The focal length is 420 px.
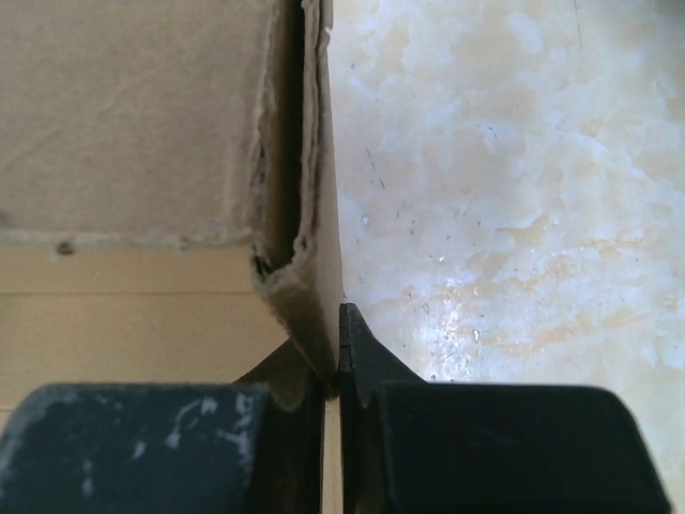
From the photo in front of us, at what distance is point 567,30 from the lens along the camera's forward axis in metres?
0.223

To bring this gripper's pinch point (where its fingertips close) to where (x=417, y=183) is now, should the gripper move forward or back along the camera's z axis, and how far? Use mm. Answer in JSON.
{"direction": "forward", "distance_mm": 74}

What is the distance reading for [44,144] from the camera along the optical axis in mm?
61

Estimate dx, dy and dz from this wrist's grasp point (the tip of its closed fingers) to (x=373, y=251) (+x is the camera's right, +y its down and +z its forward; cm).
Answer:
(2.0, -2.5, 7.4)

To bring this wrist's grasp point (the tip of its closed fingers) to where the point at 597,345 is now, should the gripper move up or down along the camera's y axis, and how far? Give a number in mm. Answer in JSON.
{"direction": "down", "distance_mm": 25}

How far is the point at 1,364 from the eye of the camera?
22.0 centimetres

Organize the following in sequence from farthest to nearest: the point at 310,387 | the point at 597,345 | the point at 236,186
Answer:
the point at 597,345, the point at 310,387, the point at 236,186

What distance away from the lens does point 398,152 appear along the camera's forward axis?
0.224 m

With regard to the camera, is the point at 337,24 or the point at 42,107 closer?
the point at 42,107

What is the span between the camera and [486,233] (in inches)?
8.74

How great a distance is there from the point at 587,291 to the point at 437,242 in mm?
83

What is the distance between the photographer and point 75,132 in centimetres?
6.1

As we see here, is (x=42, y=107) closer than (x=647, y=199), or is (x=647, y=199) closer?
(x=42, y=107)

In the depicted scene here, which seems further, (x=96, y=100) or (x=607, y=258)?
(x=607, y=258)

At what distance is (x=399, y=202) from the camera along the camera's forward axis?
0.224m

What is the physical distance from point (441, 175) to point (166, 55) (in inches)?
7.03

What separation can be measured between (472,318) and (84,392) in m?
0.208

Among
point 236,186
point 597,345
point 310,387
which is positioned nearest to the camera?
point 236,186

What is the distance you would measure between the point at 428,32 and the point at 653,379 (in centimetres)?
21.9

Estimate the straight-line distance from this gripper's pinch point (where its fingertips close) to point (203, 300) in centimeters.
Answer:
9.6

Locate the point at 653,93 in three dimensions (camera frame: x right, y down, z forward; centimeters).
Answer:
(16.6, -8.9, 22.1)

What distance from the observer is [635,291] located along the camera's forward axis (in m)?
0.219

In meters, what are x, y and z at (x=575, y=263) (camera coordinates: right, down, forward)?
(0.123, 0.002, 0.220)

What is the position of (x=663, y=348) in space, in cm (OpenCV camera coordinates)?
(16.8, 4.6, 21.8)

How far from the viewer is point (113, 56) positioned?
6.5 centimetres

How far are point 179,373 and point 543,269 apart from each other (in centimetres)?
19.7

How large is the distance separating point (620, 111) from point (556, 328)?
0.120 meters
